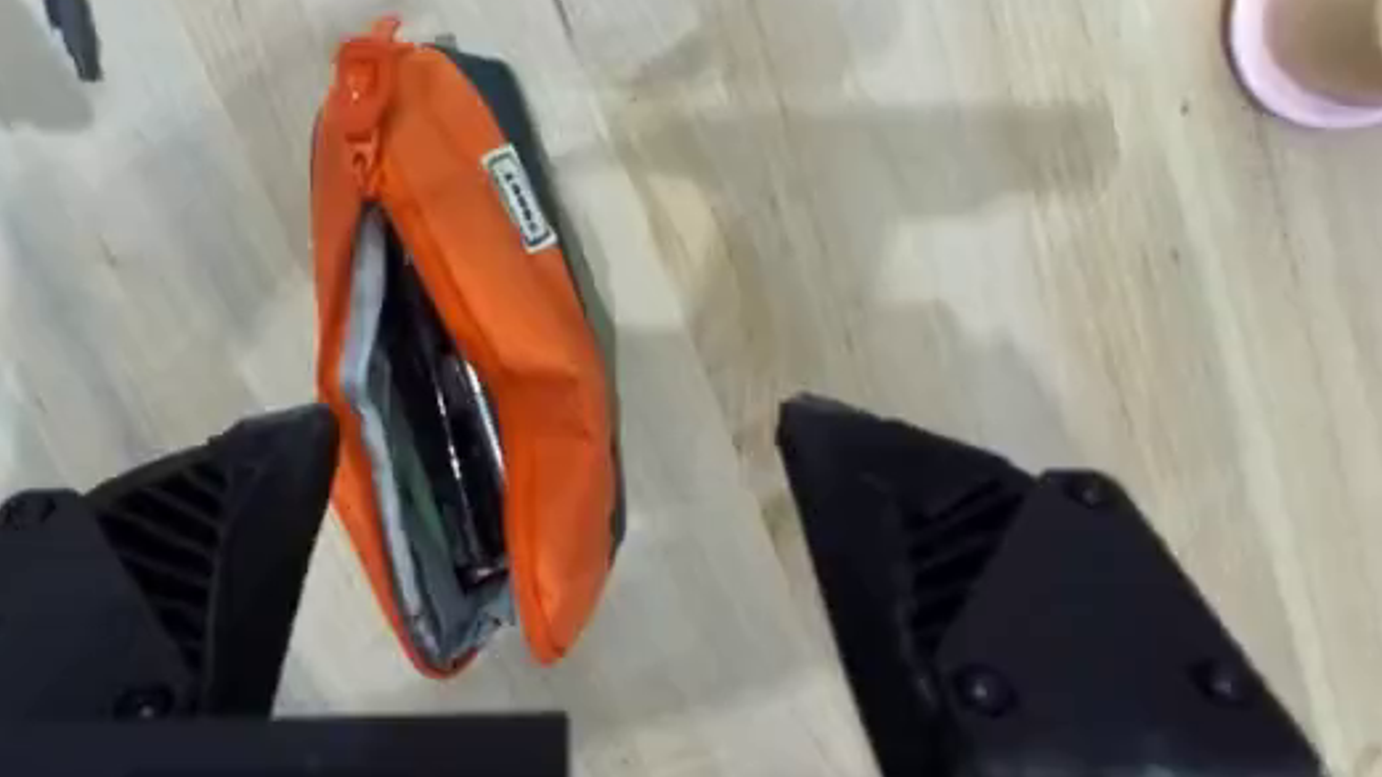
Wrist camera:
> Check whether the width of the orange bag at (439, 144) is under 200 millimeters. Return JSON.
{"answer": true}
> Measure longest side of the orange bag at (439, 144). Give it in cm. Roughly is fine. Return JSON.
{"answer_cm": 22}
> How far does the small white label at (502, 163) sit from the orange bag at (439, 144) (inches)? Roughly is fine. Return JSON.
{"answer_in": 1}
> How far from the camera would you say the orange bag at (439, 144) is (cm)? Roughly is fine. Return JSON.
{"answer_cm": 31}
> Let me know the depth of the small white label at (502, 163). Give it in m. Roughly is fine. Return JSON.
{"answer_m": 0.33}
